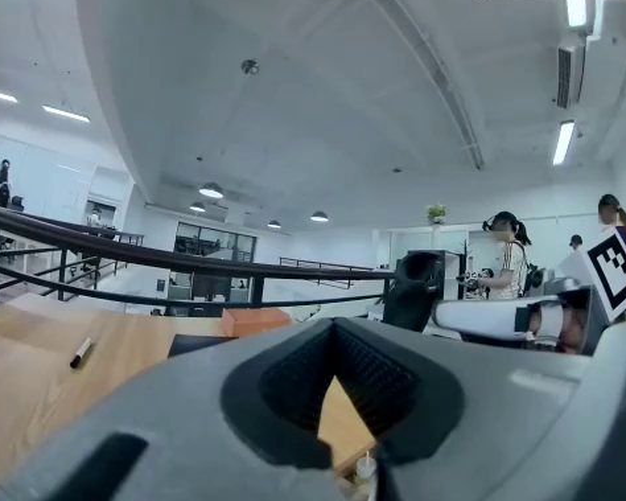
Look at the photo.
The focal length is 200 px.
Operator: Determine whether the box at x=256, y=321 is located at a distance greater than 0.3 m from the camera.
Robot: Yes
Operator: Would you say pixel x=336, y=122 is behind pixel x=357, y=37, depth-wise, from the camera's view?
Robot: Yes
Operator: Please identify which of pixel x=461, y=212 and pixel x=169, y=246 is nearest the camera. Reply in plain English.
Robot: Measured from the camera, the closer of pixel x=461, y=212 and pixel x=169, y=246 is pixel x=461, y=212.
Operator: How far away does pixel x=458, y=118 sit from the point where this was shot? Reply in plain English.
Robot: The distance between the camera and pixel x=458, y=118 comes out to 2.23 m.
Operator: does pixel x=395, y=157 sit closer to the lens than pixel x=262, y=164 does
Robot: Yes
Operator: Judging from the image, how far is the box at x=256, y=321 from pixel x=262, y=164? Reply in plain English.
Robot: Straight-line distance, the box at x=256, y=321 to pixel x=262, y=164: 4.92 m.
